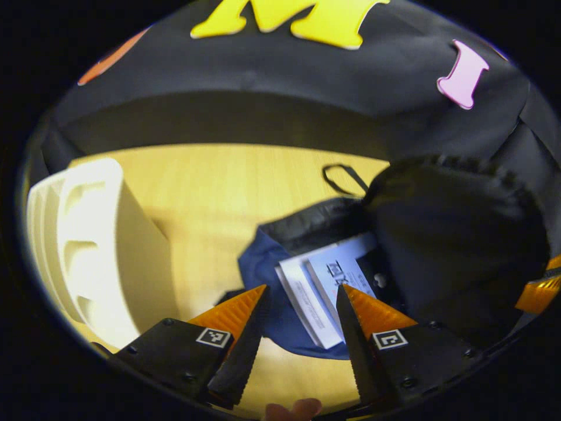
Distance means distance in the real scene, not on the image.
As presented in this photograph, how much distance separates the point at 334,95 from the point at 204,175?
1.125 feet

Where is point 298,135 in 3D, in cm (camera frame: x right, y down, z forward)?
(4.1, -21.5, 43.4)

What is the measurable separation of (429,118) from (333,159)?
1.075 feet

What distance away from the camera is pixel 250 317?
0.099 meters

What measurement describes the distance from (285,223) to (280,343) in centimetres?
21.5

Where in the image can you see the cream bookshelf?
[94, 251]

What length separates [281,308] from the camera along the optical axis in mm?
229

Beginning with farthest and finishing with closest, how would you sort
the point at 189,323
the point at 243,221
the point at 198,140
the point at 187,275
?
the point at 198,140
the point at 243,221
the point at 187,275
the point at 189,323

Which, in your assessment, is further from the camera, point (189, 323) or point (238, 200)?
point (238, 200)

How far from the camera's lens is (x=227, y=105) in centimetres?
34.0

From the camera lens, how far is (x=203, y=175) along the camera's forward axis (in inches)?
14.93

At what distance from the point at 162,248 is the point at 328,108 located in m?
0.447

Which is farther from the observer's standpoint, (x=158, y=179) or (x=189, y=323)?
(x=158, y=179)

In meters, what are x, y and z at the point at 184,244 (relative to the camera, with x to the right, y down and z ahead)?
(-0.169, 0.064, 0.287)

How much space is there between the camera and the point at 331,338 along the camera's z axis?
0.593 feet

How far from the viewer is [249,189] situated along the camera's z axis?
0.377 m

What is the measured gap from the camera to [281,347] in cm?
20.4

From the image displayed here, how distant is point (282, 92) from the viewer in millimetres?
316
